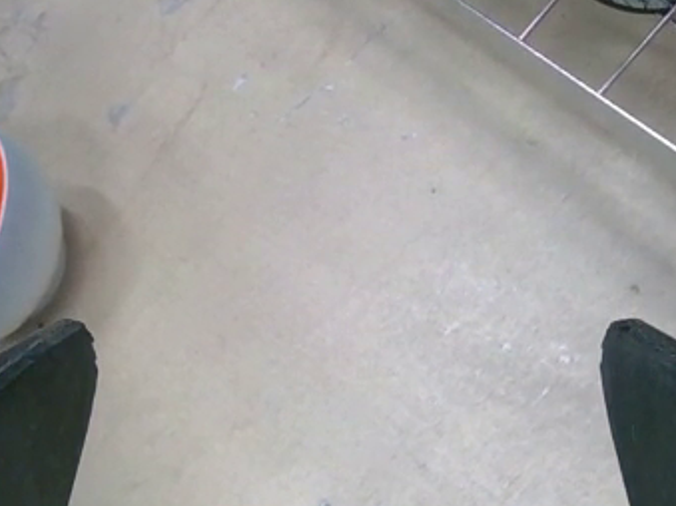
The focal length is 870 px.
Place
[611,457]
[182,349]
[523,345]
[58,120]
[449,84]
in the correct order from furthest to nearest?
1. [58,120]
2. [182,349]
3. [449,84]
4. [523,345]
5. [611,457]

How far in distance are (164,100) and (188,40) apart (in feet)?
0.116

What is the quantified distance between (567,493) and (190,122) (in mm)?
260

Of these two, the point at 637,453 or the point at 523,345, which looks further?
the point at 523,345

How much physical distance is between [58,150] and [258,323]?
19.3 cm

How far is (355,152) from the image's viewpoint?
372mm

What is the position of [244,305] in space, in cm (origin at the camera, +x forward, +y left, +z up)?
(37.8, 4.0, -2.3)

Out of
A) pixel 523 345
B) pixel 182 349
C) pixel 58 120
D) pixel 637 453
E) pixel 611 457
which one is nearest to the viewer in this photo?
pixel 637 453

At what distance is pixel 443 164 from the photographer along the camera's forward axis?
0.346 m

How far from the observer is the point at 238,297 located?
38.1cm

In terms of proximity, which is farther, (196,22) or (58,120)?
(58,120)

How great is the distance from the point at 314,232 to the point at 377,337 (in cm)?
6.0

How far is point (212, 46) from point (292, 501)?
23.6 centimetres

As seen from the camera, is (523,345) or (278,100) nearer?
(523,345)

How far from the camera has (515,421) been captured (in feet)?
0.969

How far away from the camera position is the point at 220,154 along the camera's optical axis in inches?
16.38

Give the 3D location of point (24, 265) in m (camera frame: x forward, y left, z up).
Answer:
(0.395, 0.141, -0.006)

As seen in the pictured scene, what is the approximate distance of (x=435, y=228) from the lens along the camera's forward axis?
1.109ft

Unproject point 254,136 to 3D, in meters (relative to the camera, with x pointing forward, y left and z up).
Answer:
(0.409, 0.039, 0.055)

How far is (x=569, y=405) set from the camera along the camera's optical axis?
28.7cm

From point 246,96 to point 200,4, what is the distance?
78mm

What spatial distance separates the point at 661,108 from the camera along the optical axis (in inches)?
11.98

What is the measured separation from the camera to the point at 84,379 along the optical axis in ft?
0.481
